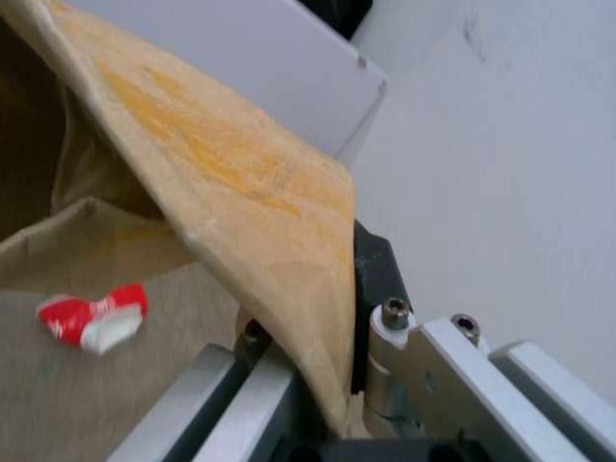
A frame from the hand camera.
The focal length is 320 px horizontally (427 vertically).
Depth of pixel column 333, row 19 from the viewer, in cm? About 131.4 cm
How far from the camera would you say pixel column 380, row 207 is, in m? About 1.177 m
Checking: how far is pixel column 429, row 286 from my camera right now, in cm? About 103.2 cm
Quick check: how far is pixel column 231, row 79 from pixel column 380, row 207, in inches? About 24.2 in
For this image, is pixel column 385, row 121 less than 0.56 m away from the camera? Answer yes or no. No
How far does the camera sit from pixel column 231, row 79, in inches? About 34.6 in
